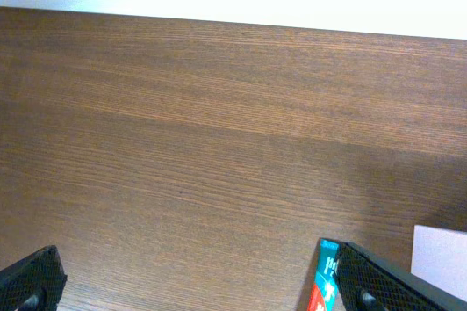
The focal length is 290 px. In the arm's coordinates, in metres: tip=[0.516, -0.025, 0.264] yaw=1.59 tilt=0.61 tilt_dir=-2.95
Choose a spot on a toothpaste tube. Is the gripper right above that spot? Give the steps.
Toothpaste tube: at (326, 289)
Going straight down, the gripper lands at: (226, 216)
Gap right in the image ~ 0.114 m
Gap up in the image ~ -0.079 m
Image right, in the arm's axes = (cos(yaw), sin(yaw)) = (cos(1.59), sin(1.59)) = (-0.019, 1.000)
Image up, in the arm's axes = (-sin(yaw), cos(yaw)) = (-1.000, -0.019)
Move = gap right * image right + gap up * image up = 0.114 * (-0.019, 1.000) + (-0.079) * (-1.000, -0.019) = (0.077, 0.116) m
New position = tip + move = (0.516, -0.025) + (0.077, 0.116) = (0.593, 0.091) m
Distance to move = sqrt(0.077**2 + 0.116**2) = 0.139 m
Lined up (within 0.02 m)? 0.139 >= 0.02, so no
